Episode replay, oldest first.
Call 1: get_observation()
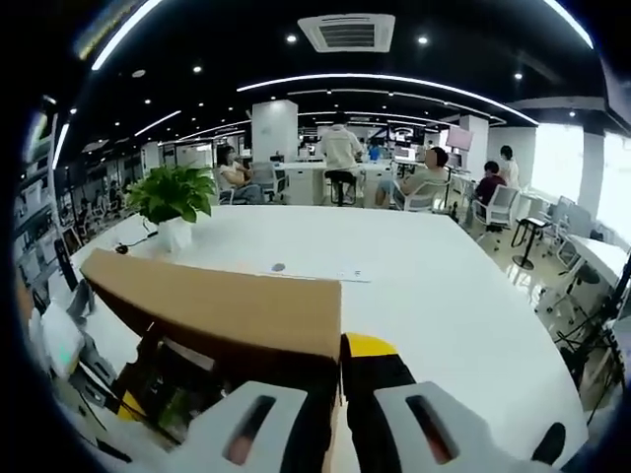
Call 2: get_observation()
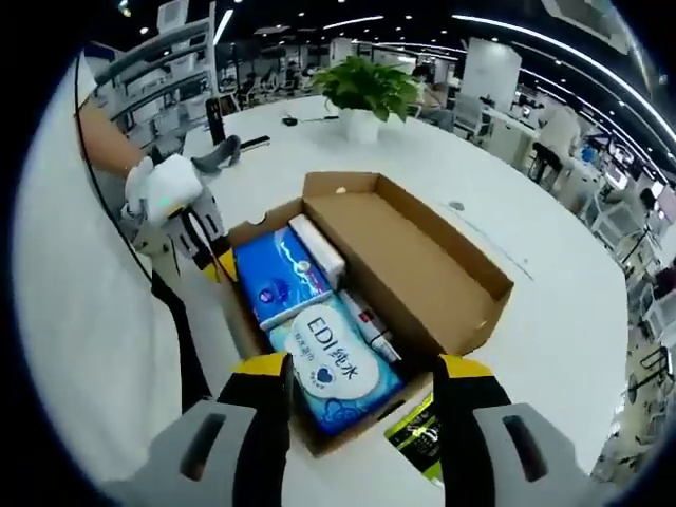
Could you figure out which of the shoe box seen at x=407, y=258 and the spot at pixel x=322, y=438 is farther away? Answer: The shoe box seen at x=407, y=258.
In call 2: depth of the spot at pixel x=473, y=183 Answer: About 580 mm.
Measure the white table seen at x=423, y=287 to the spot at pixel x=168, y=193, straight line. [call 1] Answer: About 820 mm.
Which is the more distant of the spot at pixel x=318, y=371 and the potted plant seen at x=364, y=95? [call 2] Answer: The potted plant seen at x=364, y=95.
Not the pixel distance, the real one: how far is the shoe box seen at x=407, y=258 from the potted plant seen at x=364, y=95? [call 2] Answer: About 554 mm.
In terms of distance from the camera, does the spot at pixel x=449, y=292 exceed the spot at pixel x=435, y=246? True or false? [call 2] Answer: False.
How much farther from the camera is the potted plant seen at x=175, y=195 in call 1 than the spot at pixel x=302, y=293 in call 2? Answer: 289 mm.
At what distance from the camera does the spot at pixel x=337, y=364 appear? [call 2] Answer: About 198 mm.
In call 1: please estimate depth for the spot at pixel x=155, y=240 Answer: About 697 mm.
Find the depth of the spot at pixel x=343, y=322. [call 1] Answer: About 377 mm.
